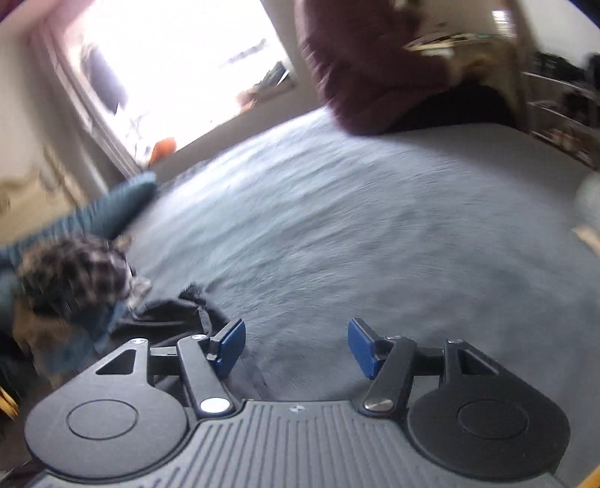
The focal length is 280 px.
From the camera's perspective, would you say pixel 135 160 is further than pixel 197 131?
No

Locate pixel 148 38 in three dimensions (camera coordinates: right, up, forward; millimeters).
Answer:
(-1384, 2031, 1719)

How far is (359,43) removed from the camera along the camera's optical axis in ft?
1.74

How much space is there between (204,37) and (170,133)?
1.02 meters

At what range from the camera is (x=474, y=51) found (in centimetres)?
51.1

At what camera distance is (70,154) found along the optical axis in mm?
1507

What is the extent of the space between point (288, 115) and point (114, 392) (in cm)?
211.7

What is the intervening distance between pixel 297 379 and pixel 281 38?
6.786 ft

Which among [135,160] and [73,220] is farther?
[135,160]

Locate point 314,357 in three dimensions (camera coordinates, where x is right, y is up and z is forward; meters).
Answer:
(0.017, -0.101, 0.266)

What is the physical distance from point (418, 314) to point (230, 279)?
0.30 meters

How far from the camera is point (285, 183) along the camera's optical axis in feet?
2.15

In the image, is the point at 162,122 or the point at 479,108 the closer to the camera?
the point at 479,108

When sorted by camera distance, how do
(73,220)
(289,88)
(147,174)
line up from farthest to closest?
(289,88)
(147,174)
(73,220)

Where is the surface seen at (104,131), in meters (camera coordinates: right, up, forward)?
(-1.496, 0.969, 1.636)

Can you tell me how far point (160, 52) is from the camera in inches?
73.88

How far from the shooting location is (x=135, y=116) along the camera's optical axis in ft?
7.17

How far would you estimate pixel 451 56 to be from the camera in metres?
0.51

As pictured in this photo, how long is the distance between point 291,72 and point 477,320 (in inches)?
84.18

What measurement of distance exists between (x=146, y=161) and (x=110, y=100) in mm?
695

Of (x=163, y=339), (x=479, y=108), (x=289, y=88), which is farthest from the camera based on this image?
(x=289, y=88)

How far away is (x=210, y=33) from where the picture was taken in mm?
1904

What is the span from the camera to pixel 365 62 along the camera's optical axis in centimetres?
56.4
